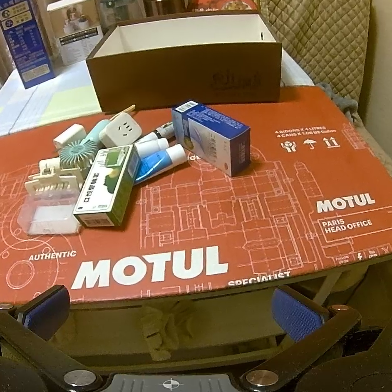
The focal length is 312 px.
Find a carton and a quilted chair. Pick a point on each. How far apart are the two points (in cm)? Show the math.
Carton: at (213, 136), depth ≈ 38.8 cm
Quilted chair: at (313, 34), depth ≈ 79.5 cm
Offset across the image ≈ 61.9 cm
Depth offset = 79.5 − 38.8 = 40.7 cm
Distance = √(offset across the image² + depth offset²) = √(61.9² + 40.7²) = 74.1 cm
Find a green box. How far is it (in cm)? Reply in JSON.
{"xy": [105, 186], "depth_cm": 38.0}
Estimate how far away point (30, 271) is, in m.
0.36
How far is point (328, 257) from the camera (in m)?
0.31
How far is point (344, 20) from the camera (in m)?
0.74
